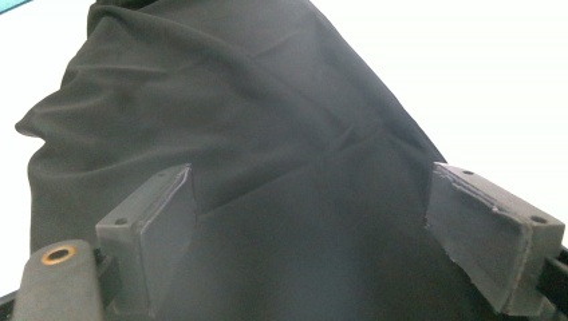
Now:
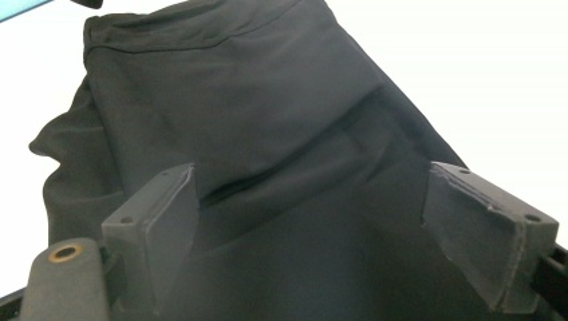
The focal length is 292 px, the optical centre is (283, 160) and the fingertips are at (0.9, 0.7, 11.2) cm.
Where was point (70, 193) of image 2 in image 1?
[55, 169]
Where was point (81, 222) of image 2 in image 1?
[62, 197]
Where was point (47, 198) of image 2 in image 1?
[31, 174]
